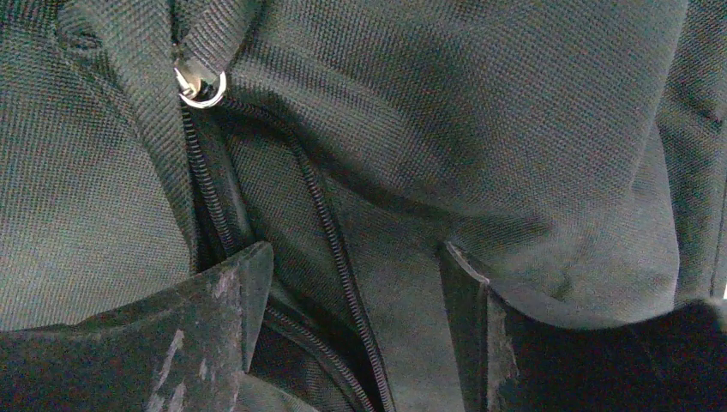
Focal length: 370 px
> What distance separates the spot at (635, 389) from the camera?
42mm
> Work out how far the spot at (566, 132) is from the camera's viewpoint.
113mm
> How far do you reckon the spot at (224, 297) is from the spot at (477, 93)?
91mm
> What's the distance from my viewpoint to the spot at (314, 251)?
143mm
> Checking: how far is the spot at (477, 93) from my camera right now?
108mm
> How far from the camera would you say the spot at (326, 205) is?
134mm
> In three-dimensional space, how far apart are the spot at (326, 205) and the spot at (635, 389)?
104mm
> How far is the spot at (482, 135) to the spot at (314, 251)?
74mm
